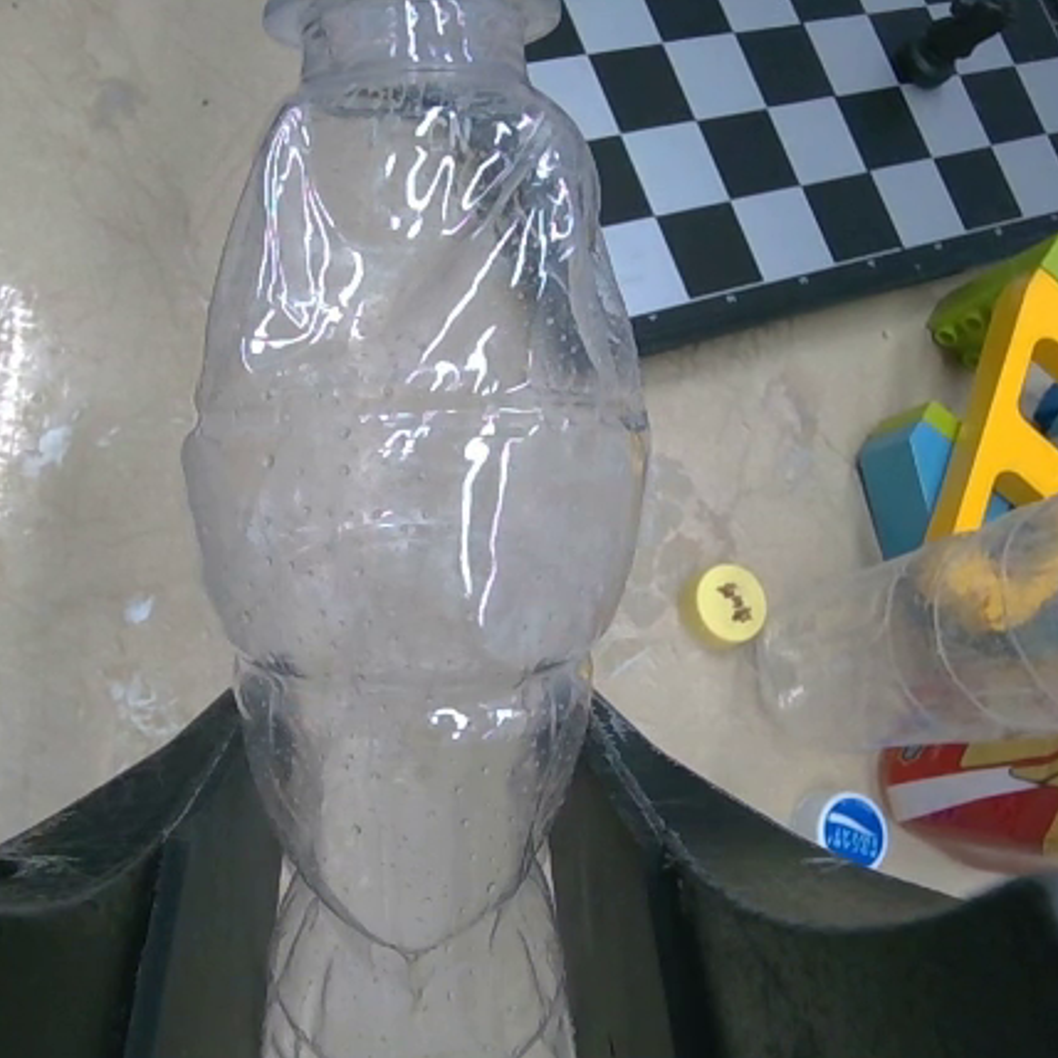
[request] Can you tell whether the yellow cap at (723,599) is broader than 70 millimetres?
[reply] no
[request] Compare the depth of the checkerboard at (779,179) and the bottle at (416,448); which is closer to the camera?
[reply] the bottle
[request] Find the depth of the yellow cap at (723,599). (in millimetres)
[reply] 350 millimetres
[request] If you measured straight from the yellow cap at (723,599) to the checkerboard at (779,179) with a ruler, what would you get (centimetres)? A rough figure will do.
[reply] 17 centimetres
